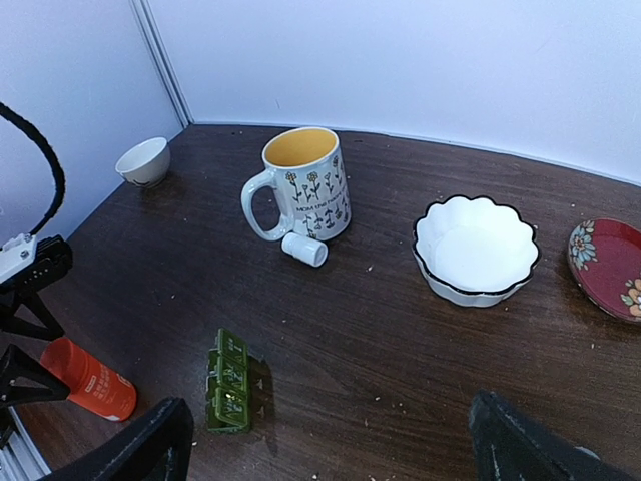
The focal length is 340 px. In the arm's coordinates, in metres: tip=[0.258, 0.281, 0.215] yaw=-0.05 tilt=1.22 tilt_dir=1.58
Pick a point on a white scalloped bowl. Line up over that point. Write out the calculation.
White scalloped bowl: at (477, 253)
Where the gripper would land: (374, 477)
Gap right in the image: about 0.139 m
Gap up in the image: about 0.218 m
Image right, in the arm's axes = (cos(yaw), sin(yaw)) = (cos(-0.05), sin(-0.05)) = (0.999, -0.050)
Image up, in the arm's axes = (-sin(yaw), cos(yaw)) = (0.050, 0.999)
Move = gap right * image right + gap up * image up = 0.139 * (0.999, -0.050) + 0.218 * (0.050, 0.999) = (0.150, 0.211) m
Goal = tip + move = (0.258, 0.281) + (0.150, 0.211) = (0.408, 0.492) m
Distance to move = sqrt(0.150^2 + 0.211^2) = 0.259 m
Lined up before the move (within 0.02 m)? 0.259 >= 0.02, so no
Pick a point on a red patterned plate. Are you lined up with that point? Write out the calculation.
Red patterned plate: at (604, 248)
Where the gripper would land: (374, 477)
Gap right in the image: about 0.320 m
Gap up in the image: about 0.195 m
Image right, in the arm's axes = (cos(yaw), sin(yaw)) = (cos(-0.05), sin(-0.05)) = (0.999, -0.050)
Image up, in the arm's axes = (-sin(yaw), cos(yaw)) = (0.050, 0.999)
Move = gap right * image right + gap up * image up = 0.320 * (0.999, -0.050) + 0.195 * (0.050, 0.999) = (0.329, 0.179) m
Goal = tip + move = (0.258, 0.281) + (0.329, 0.179) = (0.587, 0.460) m
Distance to move = sqrt(0.329^2 + 0.179^2) = 0.375 m
Lined up (within 0.02 m)? 0.375 >= 0.02, so no
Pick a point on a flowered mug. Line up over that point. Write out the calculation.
Flowered mug: at (303, 170)
Where the gripper would land: (374, 477)
Gap right in the image: about -0.037 m
Gap up in the image: about 0.266 m
Image right, in the arm's axes = (cos(yaw), sin(yaw)) = (cos(-0.05), sin(-0.05)) = (0.999, -0.050)
Image up, in the arm's axes = (-sin(yaw), cos(yaw)) = (0.050, 0.999)
Move = gap right * image right + gap up * image up = -0.037 * (0.999, -0.050) + 0.266 * (0.050, 0.999) = (-0.024, 0.268) m
Goal = tip + move = (0.258, 0.281) + (-0.024, 0.268) = (0.234, 0.549) m
Distance to move = sqrt((-0.024)^2 + 0.268^2) = 0.269 m
Lined up before the move (within 0.02 m)? 0.269 >= 0.02, so no
